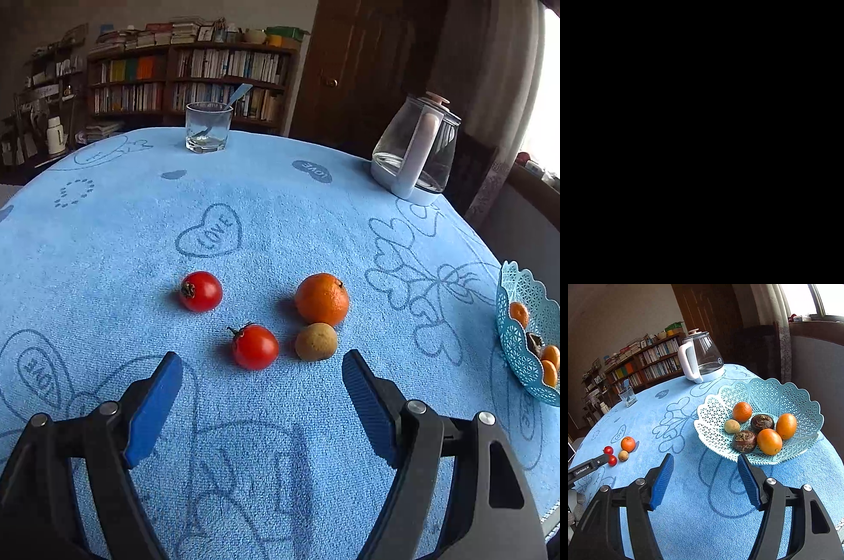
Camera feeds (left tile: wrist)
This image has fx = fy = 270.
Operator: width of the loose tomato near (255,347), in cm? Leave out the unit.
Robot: 2.7
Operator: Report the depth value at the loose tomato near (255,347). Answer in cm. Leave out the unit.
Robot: 14.7
